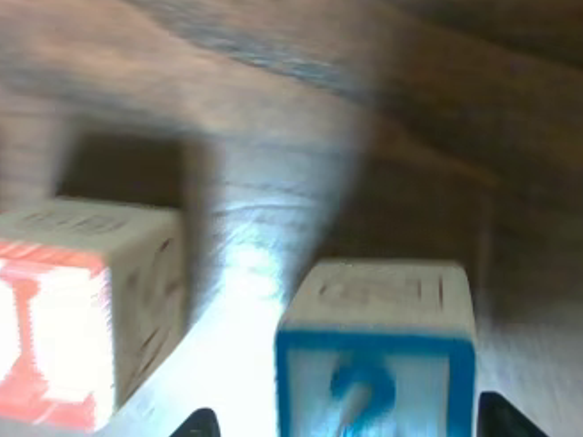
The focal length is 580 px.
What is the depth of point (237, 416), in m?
0.12
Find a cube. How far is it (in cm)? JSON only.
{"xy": [57, 279], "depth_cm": 8.7}
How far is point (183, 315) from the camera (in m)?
0.12
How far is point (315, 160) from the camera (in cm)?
10.5
